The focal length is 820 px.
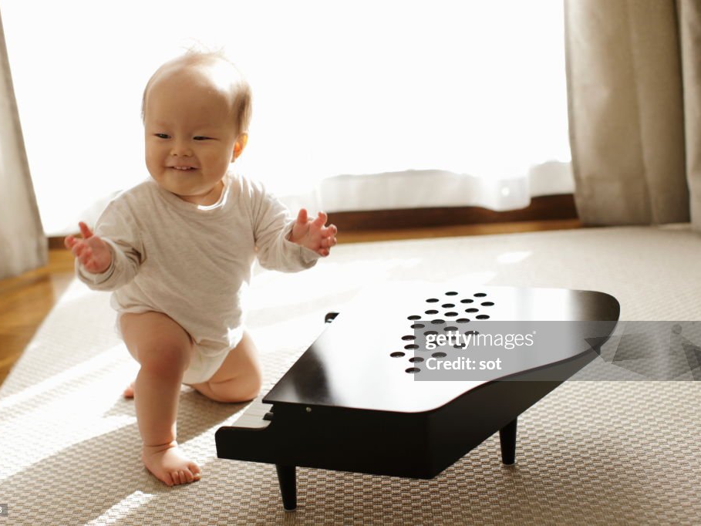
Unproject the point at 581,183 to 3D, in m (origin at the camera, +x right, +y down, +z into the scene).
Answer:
(0.58, -0.20, 2.05)

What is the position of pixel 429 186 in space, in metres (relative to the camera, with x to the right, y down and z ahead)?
(0.21, -0.20, 2.15)

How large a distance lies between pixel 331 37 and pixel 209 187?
105 cm

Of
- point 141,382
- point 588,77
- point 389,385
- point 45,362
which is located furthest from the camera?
point 588,77

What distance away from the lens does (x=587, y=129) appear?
2000mm

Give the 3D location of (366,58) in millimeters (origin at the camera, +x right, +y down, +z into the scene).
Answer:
(40, -509, 2038)

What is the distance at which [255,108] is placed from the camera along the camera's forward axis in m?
2.01

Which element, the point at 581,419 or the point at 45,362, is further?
the point at 45,362

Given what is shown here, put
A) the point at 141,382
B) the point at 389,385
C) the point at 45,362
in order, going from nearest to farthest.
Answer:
the point at 389,385
the point at 141,382
the point at 45,362

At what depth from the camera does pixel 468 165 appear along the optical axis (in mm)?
2103

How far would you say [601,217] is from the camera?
6.74ft

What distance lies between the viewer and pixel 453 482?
949 millimetres

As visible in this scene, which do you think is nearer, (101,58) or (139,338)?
(139,338)

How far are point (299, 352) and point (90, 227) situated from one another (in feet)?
3.37

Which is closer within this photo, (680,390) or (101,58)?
(680,390)

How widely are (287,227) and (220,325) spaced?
16 cm

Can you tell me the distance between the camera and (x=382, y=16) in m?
2.01

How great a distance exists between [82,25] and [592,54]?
1221 millimetres

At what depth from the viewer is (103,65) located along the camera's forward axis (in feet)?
6.52

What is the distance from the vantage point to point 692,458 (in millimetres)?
964

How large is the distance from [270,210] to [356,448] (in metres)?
0.43

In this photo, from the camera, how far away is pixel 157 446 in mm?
1020

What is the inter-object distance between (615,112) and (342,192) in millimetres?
701
